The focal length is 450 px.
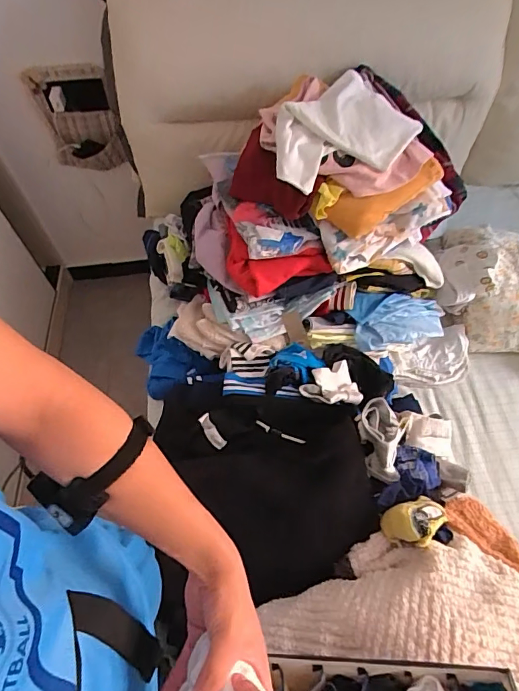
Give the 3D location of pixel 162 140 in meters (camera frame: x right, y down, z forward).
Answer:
(-0.267, -0.566, 1.227)

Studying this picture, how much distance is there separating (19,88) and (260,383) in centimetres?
116.6

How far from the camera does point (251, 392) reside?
34.53 inches

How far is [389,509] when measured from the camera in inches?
28.78

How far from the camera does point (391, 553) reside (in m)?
0.724

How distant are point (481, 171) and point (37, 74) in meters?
1.303

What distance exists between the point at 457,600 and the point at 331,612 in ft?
0.579

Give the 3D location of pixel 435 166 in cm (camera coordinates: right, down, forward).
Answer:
(33.2, -33.9, 84.2)

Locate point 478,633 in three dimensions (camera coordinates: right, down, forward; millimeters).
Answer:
(292, 385, 595)

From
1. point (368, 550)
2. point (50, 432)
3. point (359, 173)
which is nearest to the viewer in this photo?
point (50, 432)

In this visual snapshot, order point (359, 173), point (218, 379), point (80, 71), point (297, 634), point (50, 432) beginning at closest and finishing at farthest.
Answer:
point (50, 432) → point (297, 634) → point (359, 173) → point (218, 379) → point (80, 71)

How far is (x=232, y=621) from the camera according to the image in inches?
16.25

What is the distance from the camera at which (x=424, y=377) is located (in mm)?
1026

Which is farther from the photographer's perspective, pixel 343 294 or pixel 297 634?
pixel 343 294

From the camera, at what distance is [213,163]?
42.70 inches

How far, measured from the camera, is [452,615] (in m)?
0.606

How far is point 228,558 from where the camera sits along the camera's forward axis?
0.440 metres

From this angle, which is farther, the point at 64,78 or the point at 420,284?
the point at 64,78

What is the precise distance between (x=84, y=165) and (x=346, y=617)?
1471 millimetres

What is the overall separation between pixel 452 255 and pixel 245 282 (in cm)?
55.6

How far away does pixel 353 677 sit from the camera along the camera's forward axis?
1.772ft

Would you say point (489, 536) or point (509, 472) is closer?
point (489, 536)

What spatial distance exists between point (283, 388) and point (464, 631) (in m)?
0.474
